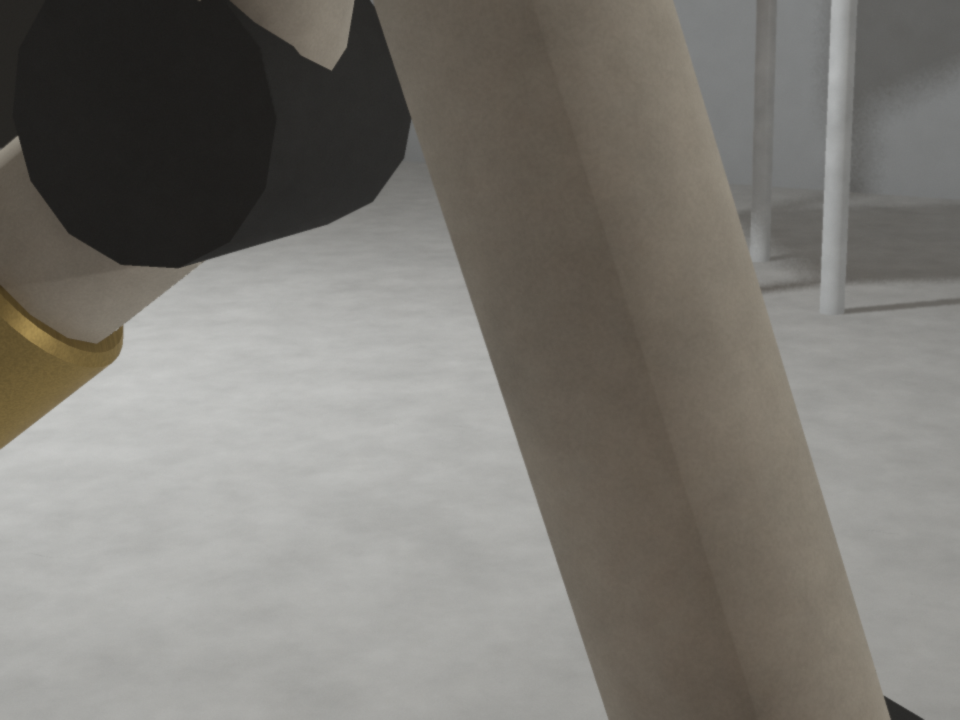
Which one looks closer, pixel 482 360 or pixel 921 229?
pixel 482 360

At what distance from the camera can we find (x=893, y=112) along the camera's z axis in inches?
105.17

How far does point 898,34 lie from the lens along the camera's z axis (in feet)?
8.646

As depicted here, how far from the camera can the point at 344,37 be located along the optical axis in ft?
1.152

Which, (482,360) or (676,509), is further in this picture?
(482,360)

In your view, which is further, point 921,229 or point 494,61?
point 921,229

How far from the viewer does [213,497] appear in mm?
1000

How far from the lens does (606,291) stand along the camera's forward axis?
0.255 m

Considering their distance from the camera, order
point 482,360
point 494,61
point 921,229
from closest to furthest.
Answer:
point 494,61 < point 482,360 < point 921,229

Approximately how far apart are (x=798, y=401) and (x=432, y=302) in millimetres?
608

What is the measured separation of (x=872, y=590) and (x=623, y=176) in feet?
2.028

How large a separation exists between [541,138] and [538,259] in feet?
0.074

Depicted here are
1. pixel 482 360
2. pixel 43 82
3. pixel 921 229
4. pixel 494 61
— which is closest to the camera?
pixel 494 61

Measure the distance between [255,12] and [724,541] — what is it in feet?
0.539

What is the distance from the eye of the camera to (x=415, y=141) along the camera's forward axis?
11.846 ft

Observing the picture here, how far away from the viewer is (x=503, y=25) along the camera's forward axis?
0.822 ft

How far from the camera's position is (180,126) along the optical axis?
328 millimetres

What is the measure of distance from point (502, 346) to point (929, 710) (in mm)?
483

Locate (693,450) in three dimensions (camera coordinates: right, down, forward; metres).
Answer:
(0.040, 0.017, 0.259)

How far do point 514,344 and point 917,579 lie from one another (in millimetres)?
630

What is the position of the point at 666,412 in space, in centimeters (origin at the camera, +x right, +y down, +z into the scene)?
(3.5, 1.0, 25.8)

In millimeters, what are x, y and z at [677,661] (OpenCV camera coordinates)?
(38, 59, 266)

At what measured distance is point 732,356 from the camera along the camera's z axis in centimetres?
26.2
